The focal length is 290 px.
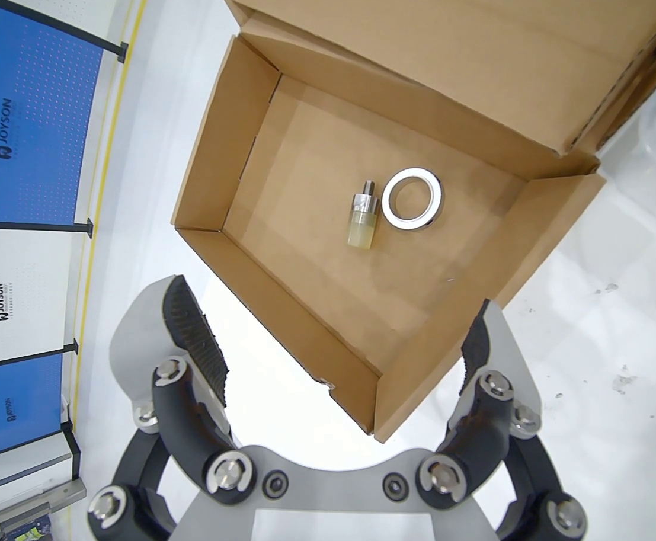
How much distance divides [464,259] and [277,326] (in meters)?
0.17

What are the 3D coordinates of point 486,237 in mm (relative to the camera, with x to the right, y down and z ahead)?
(123, -26, 219)

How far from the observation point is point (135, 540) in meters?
0.05

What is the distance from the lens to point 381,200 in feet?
0.86

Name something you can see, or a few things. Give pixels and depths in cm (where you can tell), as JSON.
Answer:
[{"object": "steel ring", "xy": [411, 199]}, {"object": "small stud", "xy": [362, 220], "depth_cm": 25.7}]

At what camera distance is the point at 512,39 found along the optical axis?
155 mm

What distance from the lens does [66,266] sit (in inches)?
85.07

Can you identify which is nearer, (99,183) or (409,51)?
(409,51)

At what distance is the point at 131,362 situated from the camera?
0.08 m

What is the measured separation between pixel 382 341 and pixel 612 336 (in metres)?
0.17

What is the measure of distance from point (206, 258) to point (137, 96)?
1.90 meters

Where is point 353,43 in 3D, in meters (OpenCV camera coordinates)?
(0.017, -0.154, 0.192)

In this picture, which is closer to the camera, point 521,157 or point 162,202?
point 521,157

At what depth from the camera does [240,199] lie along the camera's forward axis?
1.185 ft

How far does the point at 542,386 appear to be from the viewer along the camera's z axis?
0.657 feet

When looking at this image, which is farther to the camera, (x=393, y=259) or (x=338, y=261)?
(x=338, y=261)

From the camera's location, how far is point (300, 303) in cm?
31.5

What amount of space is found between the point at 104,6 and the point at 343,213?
2.21 metres
